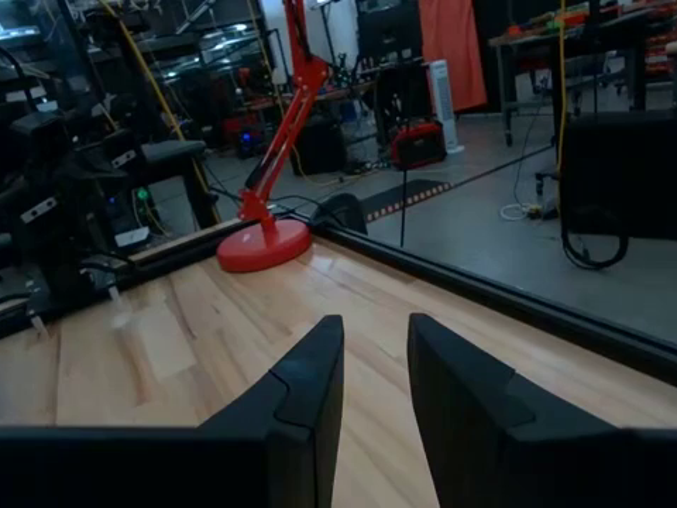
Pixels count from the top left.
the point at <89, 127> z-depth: 59.0 cm.
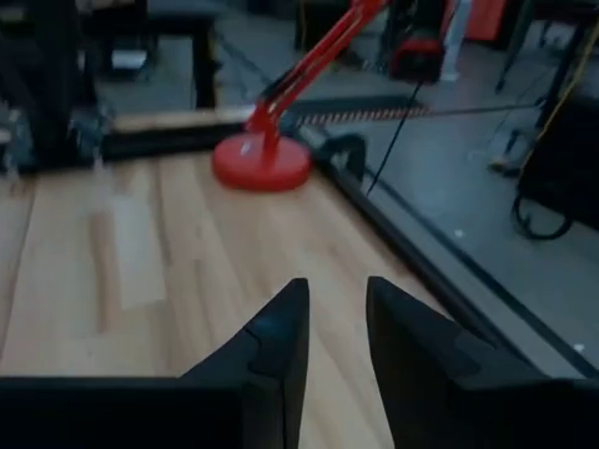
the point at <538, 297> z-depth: 158.8 cm.
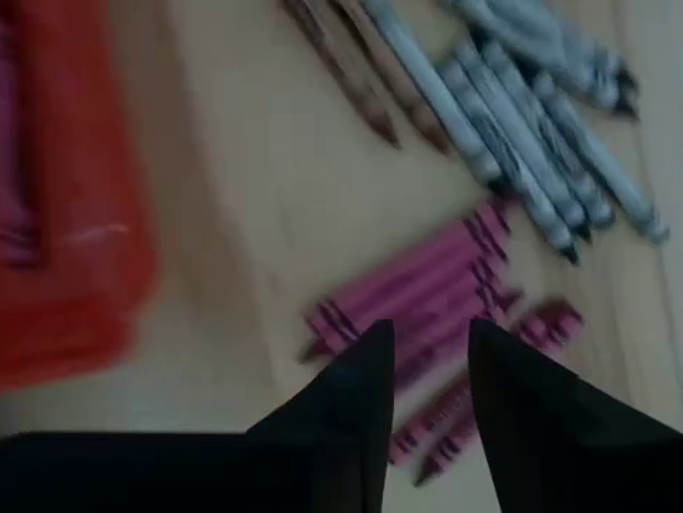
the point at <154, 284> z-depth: 17.2 cm.
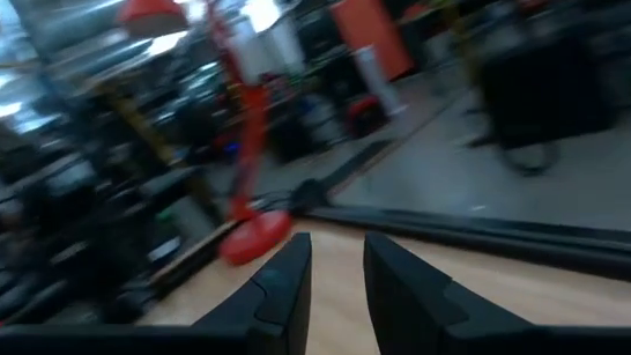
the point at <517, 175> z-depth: 203.0 cm.
